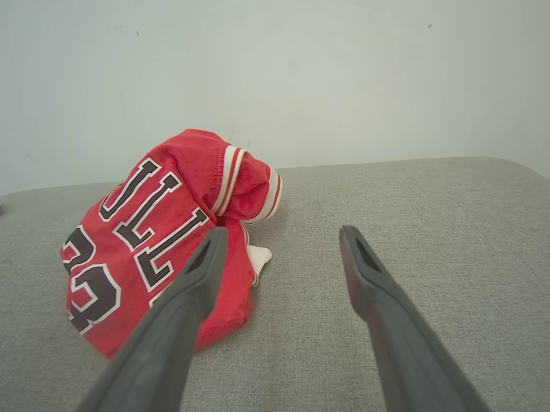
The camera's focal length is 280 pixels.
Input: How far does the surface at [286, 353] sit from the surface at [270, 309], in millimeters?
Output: Around 41 mm.
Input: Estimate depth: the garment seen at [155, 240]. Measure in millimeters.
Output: 209 mm or so.
